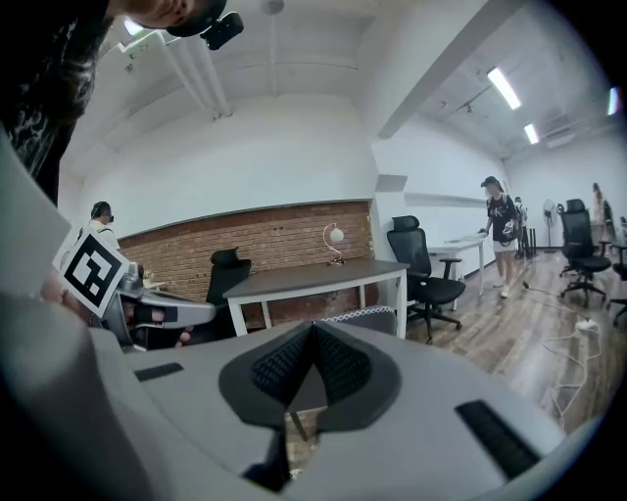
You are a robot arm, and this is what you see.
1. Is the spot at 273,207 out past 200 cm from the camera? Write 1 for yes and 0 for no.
0
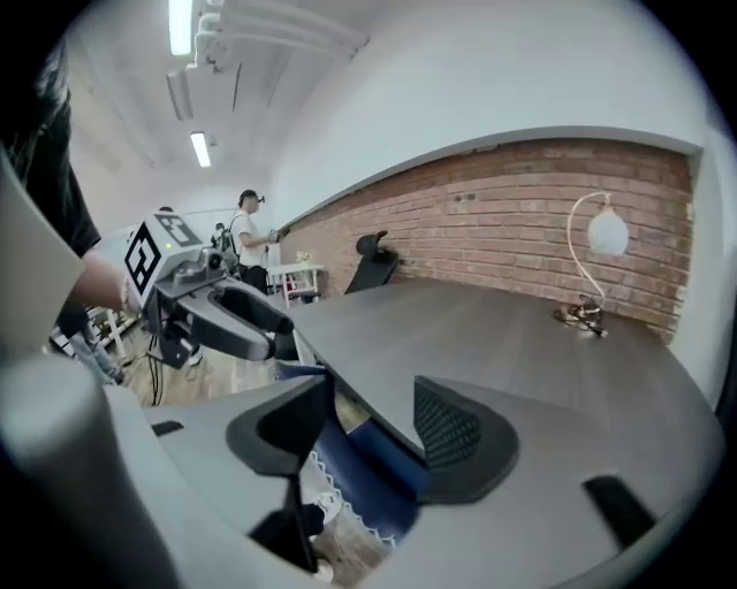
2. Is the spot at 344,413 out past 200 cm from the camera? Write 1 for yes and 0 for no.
0
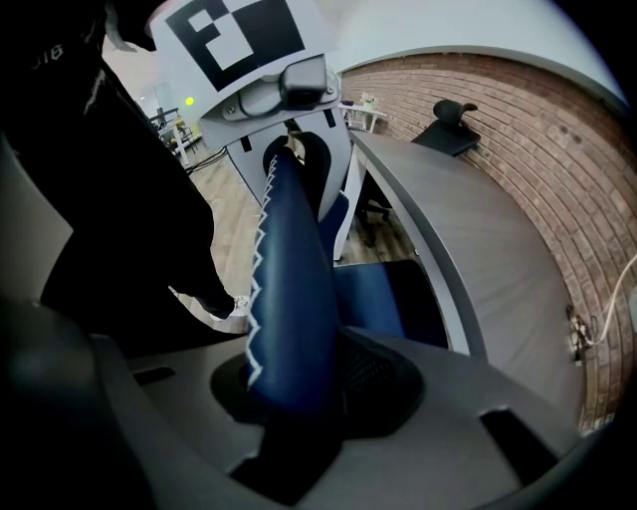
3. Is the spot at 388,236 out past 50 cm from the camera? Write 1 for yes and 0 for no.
1
